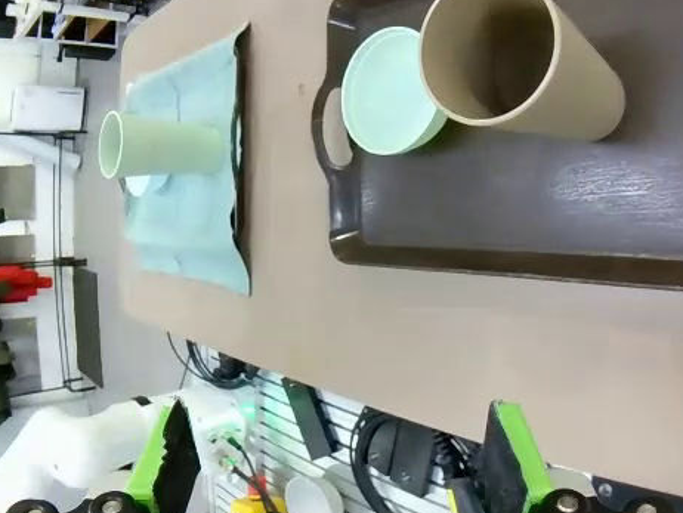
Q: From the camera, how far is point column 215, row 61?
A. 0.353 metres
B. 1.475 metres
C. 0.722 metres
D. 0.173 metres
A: C
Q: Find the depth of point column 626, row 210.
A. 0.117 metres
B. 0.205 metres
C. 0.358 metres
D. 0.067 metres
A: C
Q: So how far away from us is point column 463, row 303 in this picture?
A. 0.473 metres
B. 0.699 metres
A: A
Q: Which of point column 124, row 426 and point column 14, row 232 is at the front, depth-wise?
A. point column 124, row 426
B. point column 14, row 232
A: A
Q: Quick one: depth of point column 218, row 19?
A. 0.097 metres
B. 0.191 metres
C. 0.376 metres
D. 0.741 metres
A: D
